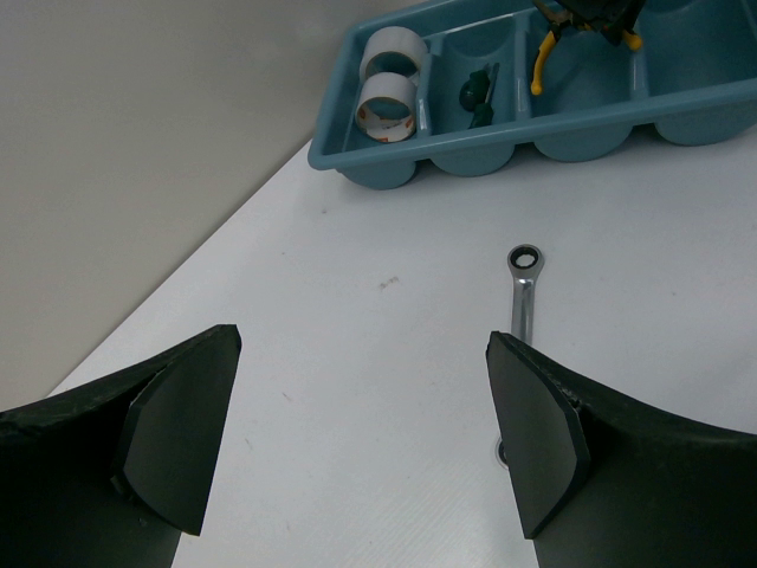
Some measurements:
If a hook dragged the wrench at (524,259) horizontally until it reached the nearer side edge of the picture, would it move right or left? right
To fix the centring error on the wrench at (524,259), should the camera be rotated right or left? right
Suppose the teal-blue divided plastic tray at (692,111) gets nudged to the left in the picture; would it end up more centred? yes
Which way, right or left, should you tell someone standing in front of the camera and facing it to turn so the teal-blue divided plastic tray at (692,111) is straight ahead? left
